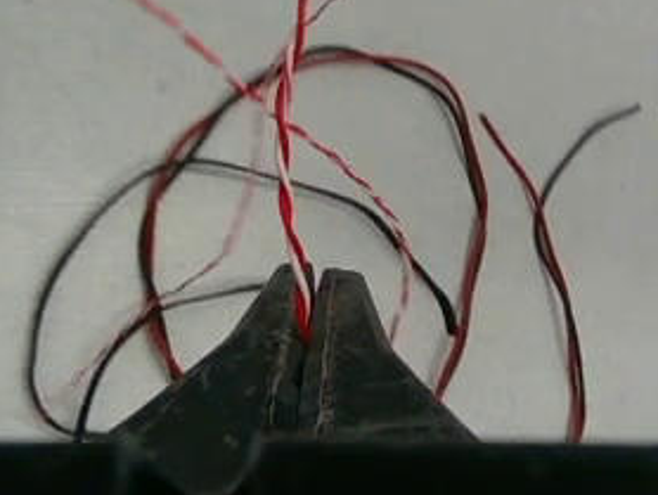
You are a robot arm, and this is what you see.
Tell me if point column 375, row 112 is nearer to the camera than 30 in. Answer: Yes.
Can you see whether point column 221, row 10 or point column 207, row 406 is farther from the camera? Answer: Point column 221, row 10.
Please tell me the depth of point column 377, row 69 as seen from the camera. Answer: Around 19.2 in.
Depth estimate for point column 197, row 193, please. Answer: Around 17.2 in.
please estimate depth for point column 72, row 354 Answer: Around 16.0 in.
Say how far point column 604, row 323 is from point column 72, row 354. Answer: Around 12.0 in.
